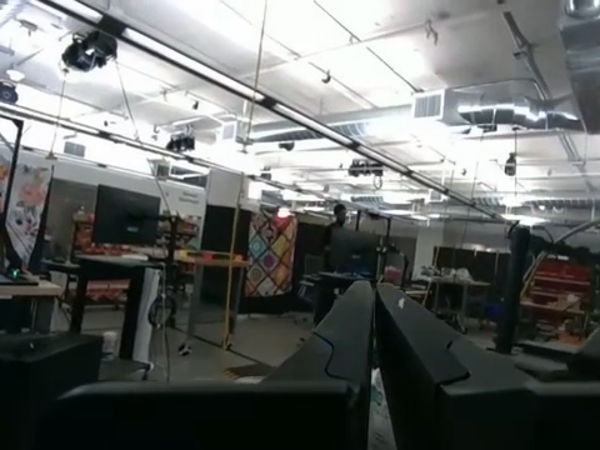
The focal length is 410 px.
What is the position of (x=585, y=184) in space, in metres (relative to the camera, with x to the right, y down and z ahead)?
(3.756, -0.535, 4.973)

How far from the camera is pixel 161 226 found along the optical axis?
356.3cm

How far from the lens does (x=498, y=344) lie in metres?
1.205

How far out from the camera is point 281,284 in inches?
225.12

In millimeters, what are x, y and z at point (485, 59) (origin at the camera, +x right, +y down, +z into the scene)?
(1672, -1492, 3501)

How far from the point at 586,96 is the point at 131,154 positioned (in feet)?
16.283

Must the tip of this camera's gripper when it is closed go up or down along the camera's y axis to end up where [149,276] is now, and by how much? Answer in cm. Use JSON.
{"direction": "down", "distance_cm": 40.8}

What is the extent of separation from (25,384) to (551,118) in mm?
4501

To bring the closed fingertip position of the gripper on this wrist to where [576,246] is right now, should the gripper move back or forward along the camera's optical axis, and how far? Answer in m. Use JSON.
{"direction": "forward", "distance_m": 1.043}

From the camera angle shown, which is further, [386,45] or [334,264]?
[334,264]

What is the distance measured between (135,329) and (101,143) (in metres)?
2.621

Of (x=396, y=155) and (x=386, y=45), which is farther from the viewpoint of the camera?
(x=396, y=155)

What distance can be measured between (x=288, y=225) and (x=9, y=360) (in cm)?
416.4

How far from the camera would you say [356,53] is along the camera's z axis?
3745 mm

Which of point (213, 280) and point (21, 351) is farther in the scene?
point (213, 280)

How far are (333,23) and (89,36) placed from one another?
231.3 centimetres

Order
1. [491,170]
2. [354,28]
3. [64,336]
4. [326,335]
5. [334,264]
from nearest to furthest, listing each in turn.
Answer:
[326,335]
[64,336]
[354,28]
[334,264]
[491,170]

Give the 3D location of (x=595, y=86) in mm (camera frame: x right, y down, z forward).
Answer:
(2386, -1117, 3045)

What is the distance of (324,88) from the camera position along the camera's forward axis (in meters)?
4.448

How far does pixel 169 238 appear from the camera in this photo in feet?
11.540

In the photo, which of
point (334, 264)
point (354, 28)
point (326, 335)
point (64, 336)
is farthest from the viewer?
point (334, 264)

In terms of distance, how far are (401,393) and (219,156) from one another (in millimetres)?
5707

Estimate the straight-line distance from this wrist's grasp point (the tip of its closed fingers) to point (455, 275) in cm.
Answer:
546.3

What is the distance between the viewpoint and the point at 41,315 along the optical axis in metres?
2.578

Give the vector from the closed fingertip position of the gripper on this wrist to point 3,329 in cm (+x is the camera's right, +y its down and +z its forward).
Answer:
(-173.7, 58.8, 238.6)

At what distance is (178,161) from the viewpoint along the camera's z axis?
5.551 meters

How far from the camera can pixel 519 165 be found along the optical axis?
5.175 meters
